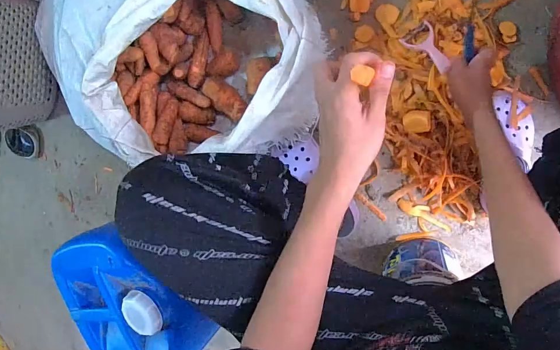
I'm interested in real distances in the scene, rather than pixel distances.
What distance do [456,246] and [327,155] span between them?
46.7 centimetres

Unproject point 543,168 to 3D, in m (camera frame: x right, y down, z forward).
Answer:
(0.368, -0.008, 0.405)

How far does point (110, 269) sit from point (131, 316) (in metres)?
0.078

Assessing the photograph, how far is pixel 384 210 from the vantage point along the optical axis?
0.688m

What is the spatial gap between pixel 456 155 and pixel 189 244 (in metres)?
0.507

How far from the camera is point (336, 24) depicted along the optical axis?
649 mm

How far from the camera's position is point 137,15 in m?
0.530

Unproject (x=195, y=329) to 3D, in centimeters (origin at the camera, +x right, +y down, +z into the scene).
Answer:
(-14.6, 23.9, 52.0)

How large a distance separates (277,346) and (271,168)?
28.3cm

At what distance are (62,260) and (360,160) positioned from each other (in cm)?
54.8

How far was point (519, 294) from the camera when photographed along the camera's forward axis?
0.847 feet

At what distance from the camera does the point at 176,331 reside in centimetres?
51.2

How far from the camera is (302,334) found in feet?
1.086

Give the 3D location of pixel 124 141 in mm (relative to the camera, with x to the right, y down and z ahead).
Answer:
(-309, -63, 652)

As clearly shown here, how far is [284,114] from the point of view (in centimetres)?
64.3

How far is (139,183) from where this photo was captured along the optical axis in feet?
1.093

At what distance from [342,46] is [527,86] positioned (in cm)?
37.5

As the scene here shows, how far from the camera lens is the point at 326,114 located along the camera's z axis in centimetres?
33.1
